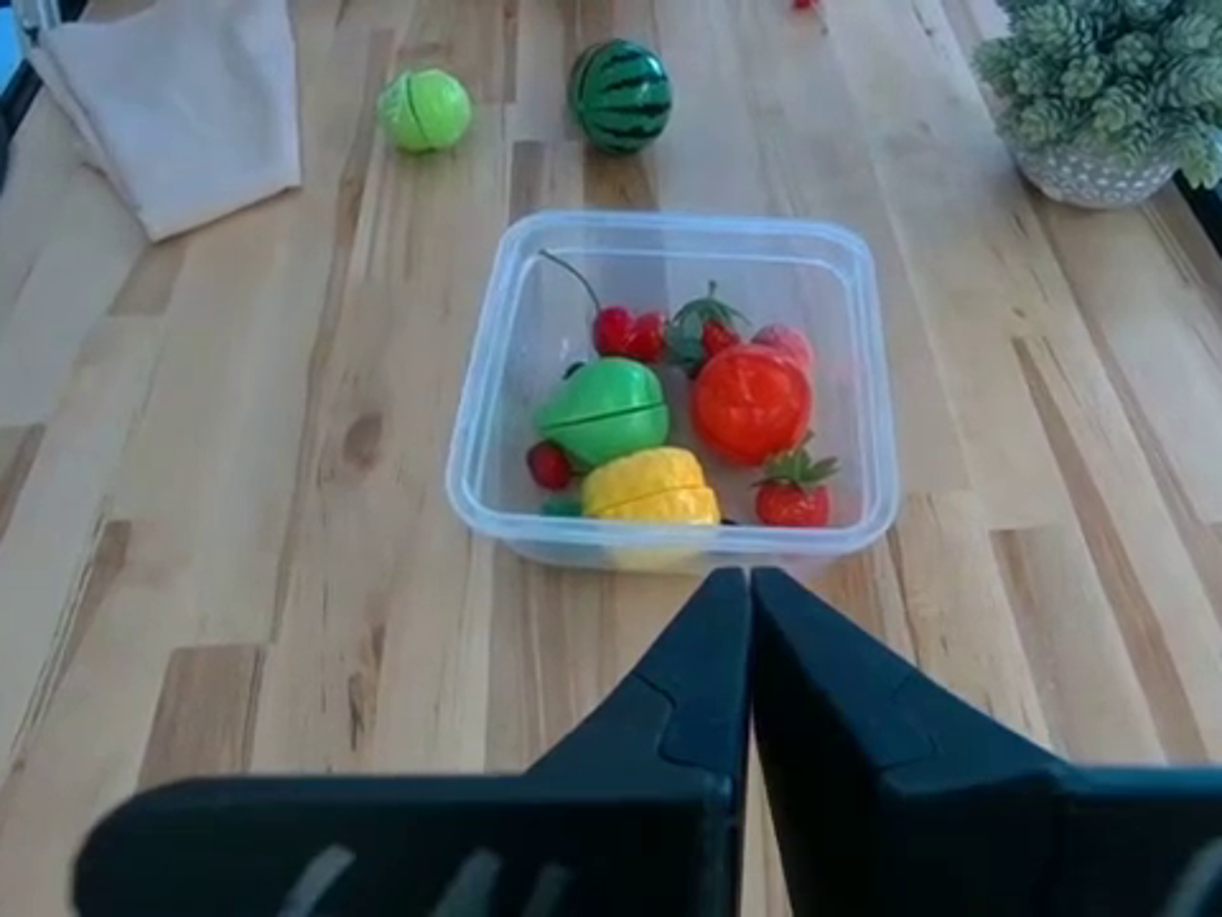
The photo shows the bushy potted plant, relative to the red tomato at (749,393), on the right.
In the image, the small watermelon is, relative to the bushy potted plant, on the left.
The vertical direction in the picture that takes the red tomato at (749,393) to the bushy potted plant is up.
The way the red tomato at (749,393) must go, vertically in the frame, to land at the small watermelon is up.
